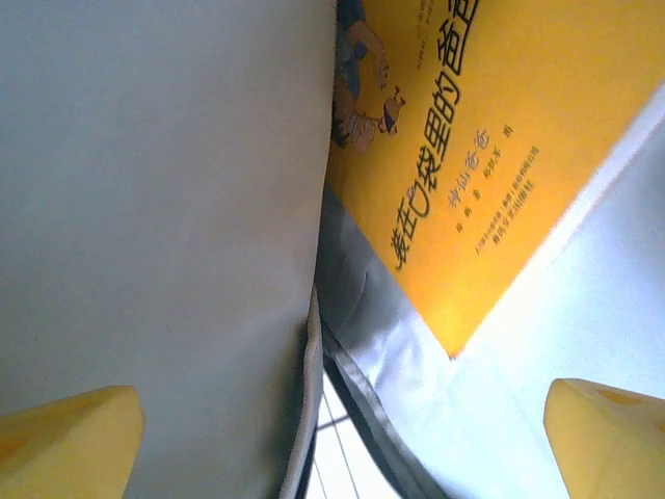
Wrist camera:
1. Now determine: point 321,472 or point 600,419, which is farther from the camera? Reply in plain English.
The more distant is point 321,472.
2. Camera distance of point 59,408? Reply in plain English.
7.9 centimetres, roughly.
3. Going by depth from the camera, is point 21,376 the nearer one relative to point 115,401? Yes or no?
No.
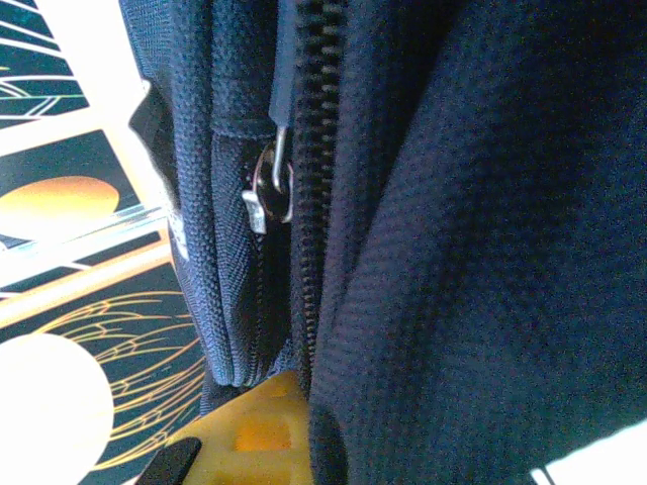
4. Camera distance of point 114,426? Reply in plain English.
62.0 centimetres, roughly.
5. Going by depth from the camera, is point 83,435 the nearer one relative to point 45,87? Yes or no?
No.
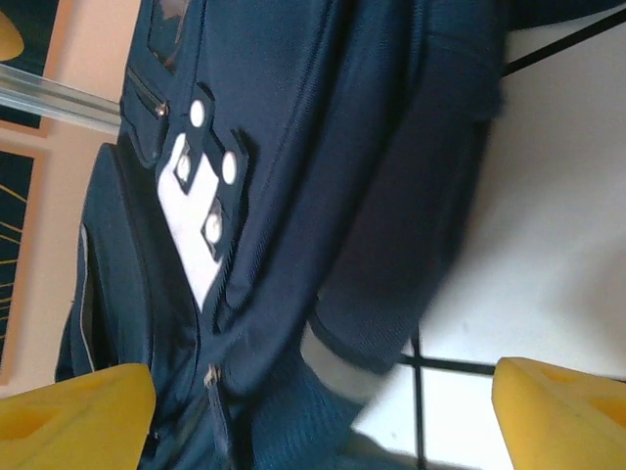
6. Camera distance of point 52,294? Reply in plain English.
54.1 centimetres, roughly.
7. Going by depth from the camera, is point 481,411 the nearer one relative to point 15,272? Yes or no?
Yes.
